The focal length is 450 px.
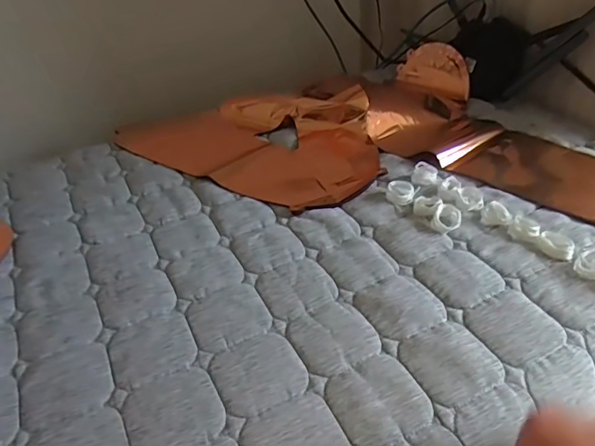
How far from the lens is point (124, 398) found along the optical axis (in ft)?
1.133

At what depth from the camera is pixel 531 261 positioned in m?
0.408

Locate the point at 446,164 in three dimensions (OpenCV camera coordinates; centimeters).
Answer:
(17.9, -7.1, 53.6)

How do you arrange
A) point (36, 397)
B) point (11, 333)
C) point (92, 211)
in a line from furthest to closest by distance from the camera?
point (92, 211)
point (11, 333)
point (36, 397)

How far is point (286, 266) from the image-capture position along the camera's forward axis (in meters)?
0.437

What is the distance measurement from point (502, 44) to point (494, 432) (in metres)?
0.536

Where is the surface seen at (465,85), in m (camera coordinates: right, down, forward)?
(0.247, -0.203, 0.654)

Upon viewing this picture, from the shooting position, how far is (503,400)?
313 mm

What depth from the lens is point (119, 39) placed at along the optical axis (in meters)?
0.791

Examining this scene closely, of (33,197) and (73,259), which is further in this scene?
(33,197)

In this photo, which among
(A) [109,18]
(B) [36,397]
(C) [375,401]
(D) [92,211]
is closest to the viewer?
(C) [375,401]

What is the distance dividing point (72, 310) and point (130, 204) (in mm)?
158

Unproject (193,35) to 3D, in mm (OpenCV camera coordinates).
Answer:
(-188, -342, 835)

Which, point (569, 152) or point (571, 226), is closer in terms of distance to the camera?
point (571, 226)

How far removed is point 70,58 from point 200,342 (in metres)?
0.598

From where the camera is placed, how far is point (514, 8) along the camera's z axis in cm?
62.8

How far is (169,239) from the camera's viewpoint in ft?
1.589

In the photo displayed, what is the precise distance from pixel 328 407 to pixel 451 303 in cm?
14.0

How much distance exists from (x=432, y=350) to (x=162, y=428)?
204 mm

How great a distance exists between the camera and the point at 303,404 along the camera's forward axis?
1.073ft

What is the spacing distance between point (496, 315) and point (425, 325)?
0.195 ft

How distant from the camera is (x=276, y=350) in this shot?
1.193 ft

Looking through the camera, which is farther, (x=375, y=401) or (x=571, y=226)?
(x=571, y=226)
